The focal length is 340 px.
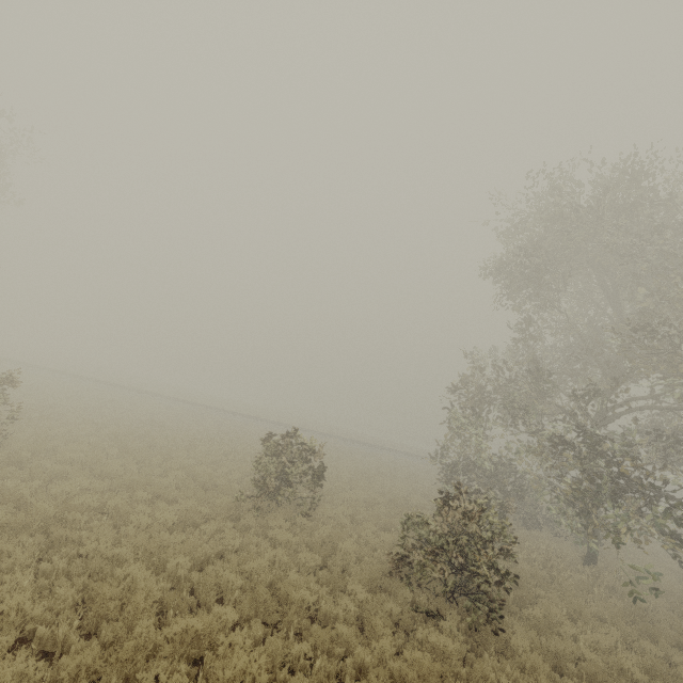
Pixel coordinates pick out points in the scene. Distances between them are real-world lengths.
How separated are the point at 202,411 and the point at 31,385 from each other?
13.3m

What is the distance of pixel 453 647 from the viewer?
694cm

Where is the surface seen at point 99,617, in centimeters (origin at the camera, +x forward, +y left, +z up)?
(590, 418, -477)

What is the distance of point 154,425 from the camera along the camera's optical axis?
2233 cm

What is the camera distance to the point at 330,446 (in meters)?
32.8

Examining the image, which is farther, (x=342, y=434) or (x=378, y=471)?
(x=342, y=434)

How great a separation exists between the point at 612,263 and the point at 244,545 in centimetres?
1809

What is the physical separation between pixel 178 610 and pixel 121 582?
4.27 ft

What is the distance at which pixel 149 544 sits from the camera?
7.68 metres

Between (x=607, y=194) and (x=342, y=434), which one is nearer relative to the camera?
(x=607, y=194)

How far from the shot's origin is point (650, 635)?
33.0 ft

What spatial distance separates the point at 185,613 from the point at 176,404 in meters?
30.9

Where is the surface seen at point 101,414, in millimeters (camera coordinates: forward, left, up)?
(22078, 15489, -4726)

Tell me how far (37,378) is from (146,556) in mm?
31232

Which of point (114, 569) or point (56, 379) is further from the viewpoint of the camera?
point (56, 379)

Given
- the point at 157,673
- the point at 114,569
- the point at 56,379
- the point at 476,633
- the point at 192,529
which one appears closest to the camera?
the point at 157,673

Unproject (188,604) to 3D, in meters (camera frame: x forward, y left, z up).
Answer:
(7.04, 3.15, -5.42)

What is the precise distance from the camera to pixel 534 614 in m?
9.35

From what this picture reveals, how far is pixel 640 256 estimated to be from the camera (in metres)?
14.4

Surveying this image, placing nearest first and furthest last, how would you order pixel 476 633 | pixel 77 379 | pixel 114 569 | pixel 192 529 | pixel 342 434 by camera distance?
pixel 114 569 < pixel 476 633 < pixel 192 529 < pixel 77 379 < pixel 342 434

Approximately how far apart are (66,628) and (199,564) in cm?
322

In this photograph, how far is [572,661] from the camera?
8102 millimetres

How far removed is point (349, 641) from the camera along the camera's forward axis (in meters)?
6.83
